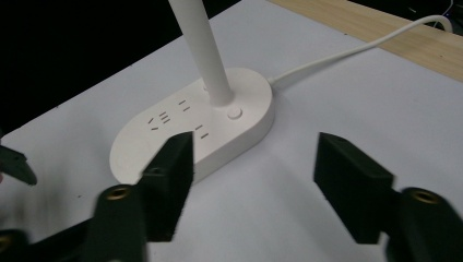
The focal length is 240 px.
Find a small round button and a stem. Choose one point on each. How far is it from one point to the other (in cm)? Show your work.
Small round button: at (235, 112), depth ≈ 23.4 cm
Stem: at (201, 51), depth ≈ 19.1 cm
Difference across the image ≈ 5.4 cm
Depth difference = 23.4 - 19.1 = 4.3 cm
Straight-line distance = sqrt(difference across the image^2 + depth difference^2) = sqrt(5.4^2 + 4.3^2) = 6.9 cm
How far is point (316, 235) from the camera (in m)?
0.18
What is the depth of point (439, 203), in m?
0.06
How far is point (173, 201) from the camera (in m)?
0.08
